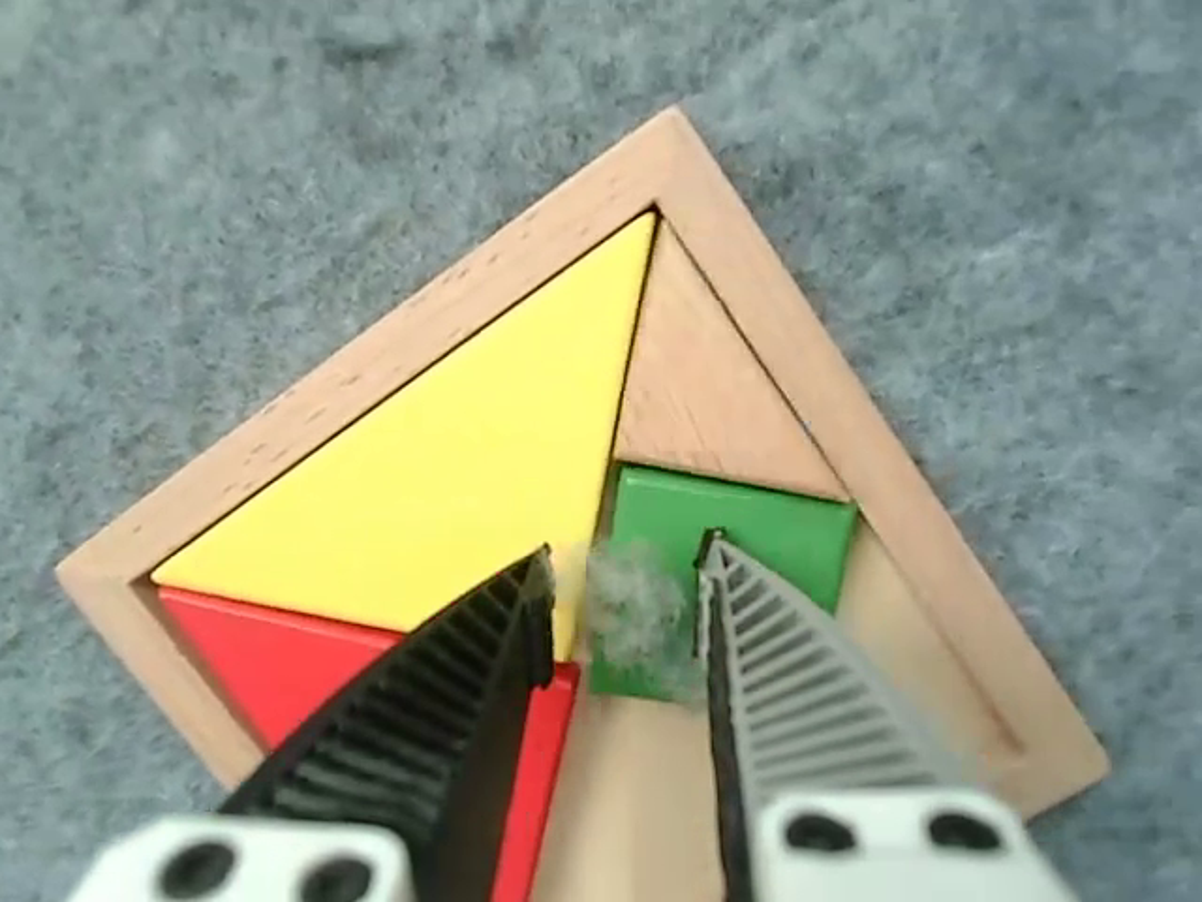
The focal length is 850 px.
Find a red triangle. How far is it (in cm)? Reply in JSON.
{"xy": [282, 662], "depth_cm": 13.5}
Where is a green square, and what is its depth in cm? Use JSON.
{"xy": [799, 536], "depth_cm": 12.5}
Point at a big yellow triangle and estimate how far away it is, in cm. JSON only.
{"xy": [477, 465], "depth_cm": 12.7}
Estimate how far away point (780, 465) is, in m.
0.124
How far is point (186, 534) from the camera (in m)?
0.134
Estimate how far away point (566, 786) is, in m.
0.143
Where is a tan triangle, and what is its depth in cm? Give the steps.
Pixel: (703, 408)
Endpoints: (615, 456), (757, 361)
Apparent size = √((757 − 615)² + (456 − 361)²) = 171 px
Physical size ≈ 2.5 cm
Distance = focal length × physical size ÷ apparent size = 850 × 2.5 ÷ 171 = 12.4 cm
